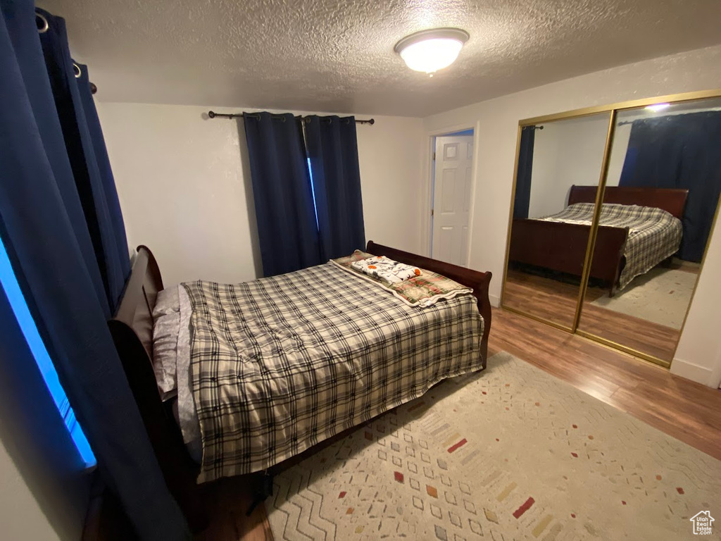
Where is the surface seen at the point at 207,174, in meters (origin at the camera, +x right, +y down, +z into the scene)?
(-1.46, -0.92, 2.77)

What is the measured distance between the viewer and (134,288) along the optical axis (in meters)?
1.51

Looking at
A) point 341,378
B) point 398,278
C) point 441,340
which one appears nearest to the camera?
point 341,378

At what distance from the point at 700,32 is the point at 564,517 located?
8.40 ft

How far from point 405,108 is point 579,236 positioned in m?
2.20

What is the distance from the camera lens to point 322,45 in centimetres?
153

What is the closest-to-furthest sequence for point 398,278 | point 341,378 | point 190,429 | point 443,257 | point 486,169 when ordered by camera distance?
point 190,429 → point 341,378 → point 398,278 → point 486,169 → point 443,257

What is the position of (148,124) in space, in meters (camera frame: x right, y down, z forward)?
(-1.79, -1.24, 2.46)

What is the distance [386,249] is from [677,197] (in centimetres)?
223

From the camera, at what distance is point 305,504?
4.75ft

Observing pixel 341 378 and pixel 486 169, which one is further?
pixel 486 169

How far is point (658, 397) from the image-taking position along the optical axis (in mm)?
1979

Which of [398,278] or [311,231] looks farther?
[311,231]

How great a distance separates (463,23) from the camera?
54.2 inches

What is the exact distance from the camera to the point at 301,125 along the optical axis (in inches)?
119

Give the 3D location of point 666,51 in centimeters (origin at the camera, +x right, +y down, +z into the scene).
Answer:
(192, -137, 182)

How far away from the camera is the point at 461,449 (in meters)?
1.68

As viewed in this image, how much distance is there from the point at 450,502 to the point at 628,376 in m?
1.79

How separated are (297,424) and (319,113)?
3023mm

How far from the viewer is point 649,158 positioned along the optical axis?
2.15m

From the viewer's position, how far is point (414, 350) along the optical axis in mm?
1831

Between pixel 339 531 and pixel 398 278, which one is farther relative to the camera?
pixel 398 278

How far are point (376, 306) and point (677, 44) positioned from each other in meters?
2.38
